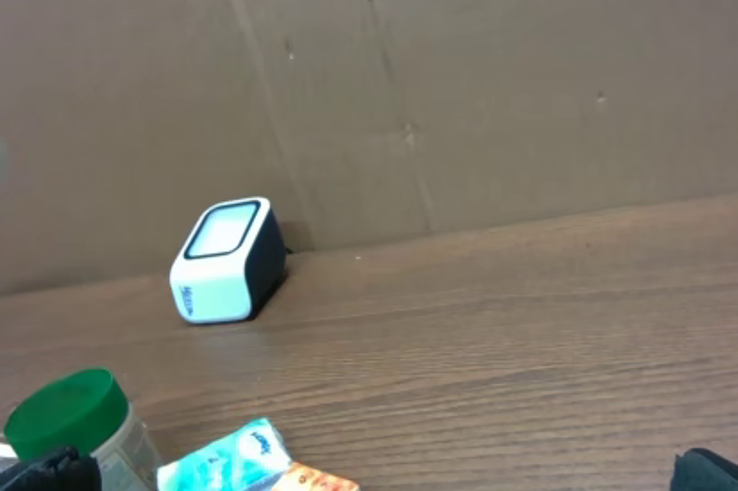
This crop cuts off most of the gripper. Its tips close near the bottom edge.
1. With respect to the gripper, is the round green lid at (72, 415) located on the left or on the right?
left
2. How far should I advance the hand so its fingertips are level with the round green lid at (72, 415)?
19.9 cm
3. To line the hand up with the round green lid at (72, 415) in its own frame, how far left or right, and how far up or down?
19.2 cm left, 15.2 cm down
